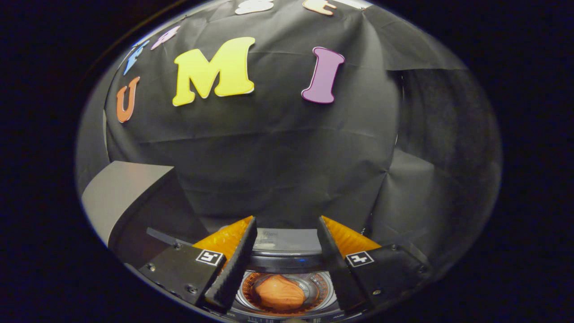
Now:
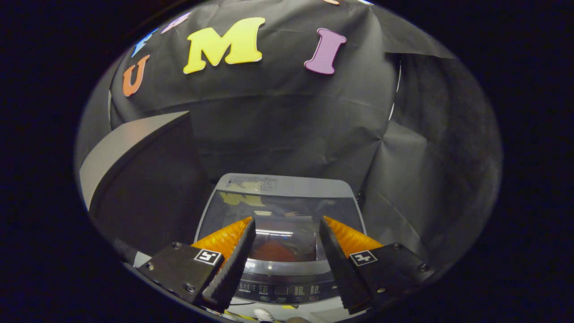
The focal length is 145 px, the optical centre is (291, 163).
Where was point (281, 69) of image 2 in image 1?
[277, 99]
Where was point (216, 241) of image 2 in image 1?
on the gripper
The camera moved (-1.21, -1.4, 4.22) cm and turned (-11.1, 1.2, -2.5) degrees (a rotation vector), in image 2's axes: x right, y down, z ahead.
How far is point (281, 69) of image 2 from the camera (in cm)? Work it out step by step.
Match in image 1: (277, 99)
Lens distortion: too large to triangulate
Depth ≈ 28.7 cm
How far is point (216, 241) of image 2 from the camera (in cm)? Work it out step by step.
Match in image 1: it moves with the camera, so can't triangulate
Depth ≈ 8.6 cm
